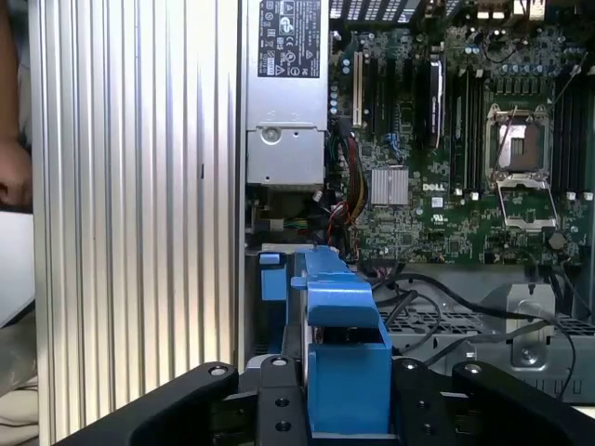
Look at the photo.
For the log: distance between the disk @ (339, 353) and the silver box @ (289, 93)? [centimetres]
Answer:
24.8 centimetres
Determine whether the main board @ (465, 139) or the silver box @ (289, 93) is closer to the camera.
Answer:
The silver box
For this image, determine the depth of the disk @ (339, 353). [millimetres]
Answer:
96 millimetres
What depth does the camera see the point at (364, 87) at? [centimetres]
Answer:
43.5 centimetres
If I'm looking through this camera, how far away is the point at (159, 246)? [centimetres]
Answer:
47.2 centimetres
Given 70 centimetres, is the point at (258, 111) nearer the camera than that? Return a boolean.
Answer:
True
